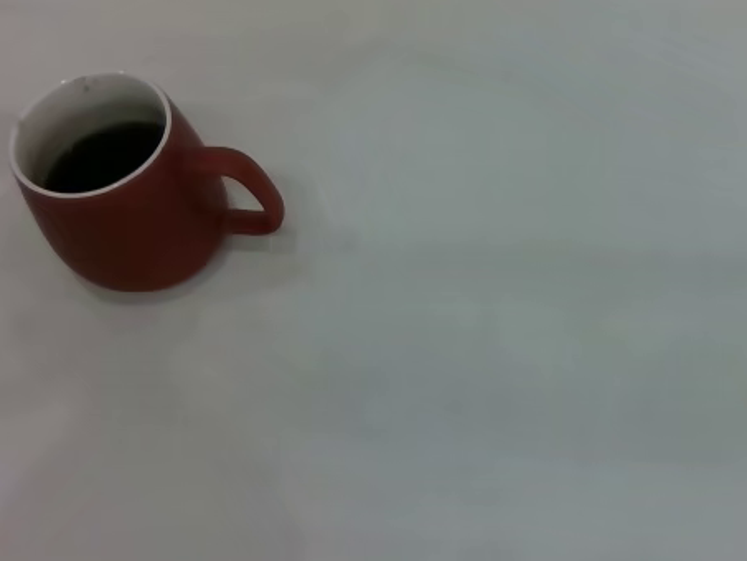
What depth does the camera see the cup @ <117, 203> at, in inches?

19.8 inches

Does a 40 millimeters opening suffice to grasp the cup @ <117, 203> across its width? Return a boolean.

false

